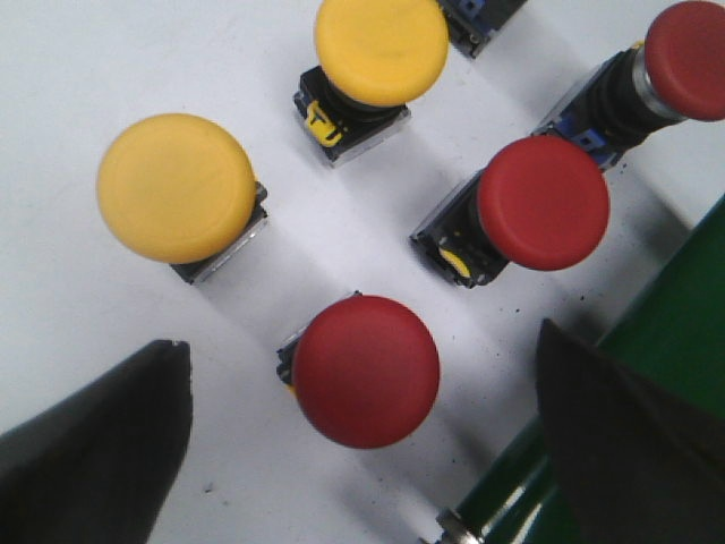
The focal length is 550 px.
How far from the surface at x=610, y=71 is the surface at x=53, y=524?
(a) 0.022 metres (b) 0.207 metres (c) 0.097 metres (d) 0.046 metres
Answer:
(b) 0.207 metres
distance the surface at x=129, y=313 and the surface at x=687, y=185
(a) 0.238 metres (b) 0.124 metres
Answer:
(a) 0.238 metres
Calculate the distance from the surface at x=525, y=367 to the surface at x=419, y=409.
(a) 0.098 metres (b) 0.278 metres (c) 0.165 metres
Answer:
(a) 0.098 metres
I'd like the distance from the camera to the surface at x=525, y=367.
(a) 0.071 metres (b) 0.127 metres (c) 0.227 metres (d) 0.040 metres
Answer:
(c) 0.227 metres
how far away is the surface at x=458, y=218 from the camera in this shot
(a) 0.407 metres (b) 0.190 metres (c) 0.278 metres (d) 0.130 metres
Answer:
(b) 0.190 metres
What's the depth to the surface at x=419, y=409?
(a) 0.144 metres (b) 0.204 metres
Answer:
(a) 0.144 metres
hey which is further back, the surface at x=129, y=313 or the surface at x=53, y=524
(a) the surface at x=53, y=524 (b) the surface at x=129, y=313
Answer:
(b) the surface at x=129, y=313
